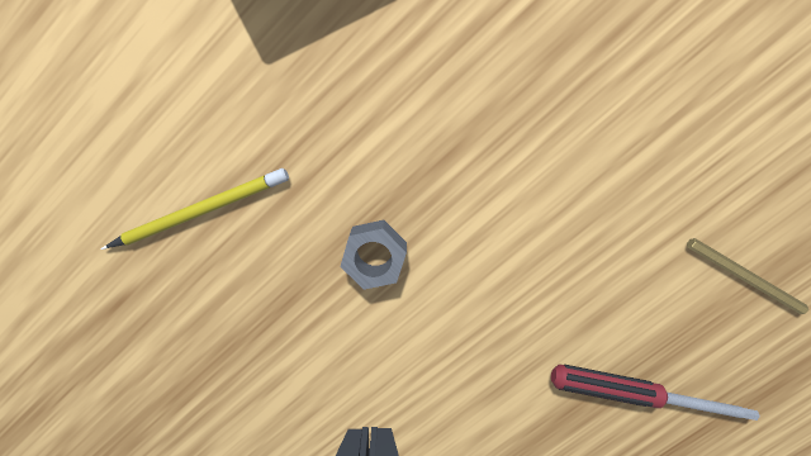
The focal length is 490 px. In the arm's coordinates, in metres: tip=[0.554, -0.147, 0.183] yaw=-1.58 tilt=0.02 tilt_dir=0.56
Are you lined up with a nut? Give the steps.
Nut: at (370, 271)
Spot straight below the gripper: (390, 244)
Offset right in the image ≈ -0.011 m
Offset up in the image ≈ -0.012 m
Image right, in the arm's axes = (cos(yaw), sin(yaw)) = (cos(-1.58), sin(-1.58)) = (-0.009, -1.000)
Image up, in the arm's axes = (-sin(yaw), cos(yaw)) = (1.000, -0.009)
Move = offset right × image right + offset up × image up = -0.011 × (-0.009, -1.000) + (-0.012) × (1.000, -0.009) = (-0.012, 0.011) m
New position = tip + move = (0.554, -0.147) + (-0.012, 0.011) = (0.542, -0.136) m
Distance to move = √((-0.012)² + 0.011²) = 0.016 m
Lined up (within 0.02 m)? 0.016 < 0.02, so yes
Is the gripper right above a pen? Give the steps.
Pen: at (200, 208)
Spot straight below the gripper: (390, 244)
Offset right in the image ≈ -0.102 m
Offset up in the image ≈ 0.025 m
Image right, in the arm's axes = (cos(yaw), sin(yaw)) = (cos(-1.58), sin(-1.58)) = (-0.009, -1.000)
Image up, in the arm's axes = (-sin(yaw), cos(yaw)) = (1.000, -0.009)
Move = offset right × image right + offset up × image up = -0.102 × (-0.009, -1.000) + 0.025 × (1.000, -0.009) = (0.026, 0.102) m
New position = tip + move = (0.554, -0.147) + (0.026, 0.102) = (0.580, -0.045) m
Distance to move = √(0.026² + 0.102²) = 0.105 m
Lined up (within 0.02 m)? 0.105 ≥ 0.02, so no
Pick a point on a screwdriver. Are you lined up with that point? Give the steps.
Screwdriver: at (635, 392)
Spot straight below the gripper: (390, 244)
Offset right in the image ≈ 0.144 m
Offset up in the image ≈ -0.090 m
Image right, in the arm's axes = (cos(yaw), sin(yaw)) = (cos(-1.58), sin(-1.58)) = (-0.009, -1.000)
Image up, in the arm's axes = (-sin(yaw), cos(yaw)) = (1.000, -0.009)
Move = offset right × image right + offset up × image up = 0.144 × (-0.009, -1.000) + (-0.090) × (1.000, -0.009) = (-0.091, -0.143) m
New position = tip + move = (0.554, -0.147) + (-0.091, -0.143) = (0.463, -0.290) m
Distance to move = √((-0.091)² + (-0.143)²) = 0.169 m
Lined up (within 0.02 m)? 0.169 ≥ 0.02, so no
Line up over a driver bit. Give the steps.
Driver bit: at (747, 275)
Spot straight below the gripper: (390, 244)
Offset right in the image ≈ 0.202 m
Offset up in the image ≈ -0.020 m
Image right, in the arm's axes = (cos(yaw), sin(yaw)) = (cos(-1.58), sin(-1.58)) = (-0.009, -1.000)
Image up, in the arm's axes = (-sin(yaw), cos(yaw)) = (1.000, -0.009)
Move = offset right × image right + offset up × image up = 0.202 × (-0.009, -1.000) + (-0.020) × (1.000, -0.009) = (-0.022, -0.202) m
New position = tip + move = (0.554, -0.147) + (-0.022, -0.202) = (0.532, -0.349) m
Distance to move = √((-0.022)² + (-0.202)²) = 0.203 m
Lined up before the move (within 0.02 m)? 0.203 ≥ 0.02, so no
